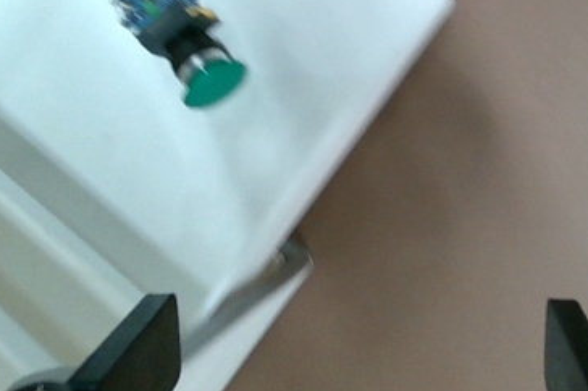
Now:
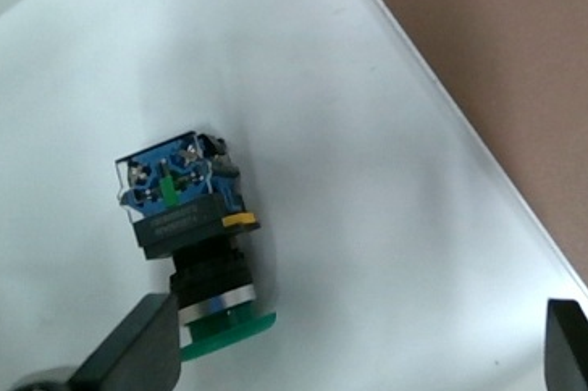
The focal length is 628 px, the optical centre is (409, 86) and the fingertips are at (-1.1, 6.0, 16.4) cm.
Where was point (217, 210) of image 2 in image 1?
[184, 9]
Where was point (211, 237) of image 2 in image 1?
[186, 27]
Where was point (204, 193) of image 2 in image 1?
[173, 1]
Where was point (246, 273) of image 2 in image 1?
[216, 44]
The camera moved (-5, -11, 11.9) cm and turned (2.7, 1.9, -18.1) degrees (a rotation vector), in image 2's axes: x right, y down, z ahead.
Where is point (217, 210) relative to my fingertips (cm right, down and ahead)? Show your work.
Match in image 1: (184, 9)
Lens distortion: small
Corrected for the turn = (184, 9) rotated by (-2.7, -1.9, 18.1) degrees = (193, -32)
Disparity in y = -32 - 210 = -242 px
Pixels from centre = -32 - 86 = -118 px
Depth = (focal length * move down - pixels from centre * move ahead) / disparity = (628 * (-11) - (-118) * 11.9) / (-242) = (-6908 - (-1404.2)) / (-242) = -5503.8 / (-242) = 22.7 cm
Right of the camera = (x - centre x) * depth / focal length = (217 - 409) * 22.7 / 628 = -6.9 cm
Down from the camera = (y - centre y) * depth / focal length = (210 - 86) * 22.7 / 628 = 4.5 cm
Offset = (right, down, depth) - fingertips = (-6.9, 4.5, 22.7) - (-1.1, 6.0, 16.4) = (-5.8, -1.5, 6.3) cm
Between the fingers? no
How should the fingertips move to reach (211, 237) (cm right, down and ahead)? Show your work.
Match in image 1: (186, 27)
Lens distortion: small
Corrected for the turn = (186, 27) rotated by (-2.7, -1.9, 18.1) degrees = (189, -14)
Disparity in y = -14 - 237 = -251 px
Pixels from centre = -14 - 86 = -100 px
Depth = (focal length * move down - pixels from centre * move ahead) / disparity = (628 * (-11) - (-100) * 11.9) / (-251) = (-6908 - (-1190)) / (-251) = -5718 / (-251) = 22.8 cm
Right of the camera = (x - centre x) * depth / focal length = (211 - 409) * 22.8 / 628 = -7.2 cm
Down from the camera = (y - centre y) * depth / focal length = (237 - 86) * 22.8 / 628 = 5.5 cm
Offset = (right, down, depth) - fingertips = (-7.2, 5.5, 22.8) - (-1.1, 6.0, 16.4) = (-6.1, -0.5, 6.4) cm
Between the fingers? no
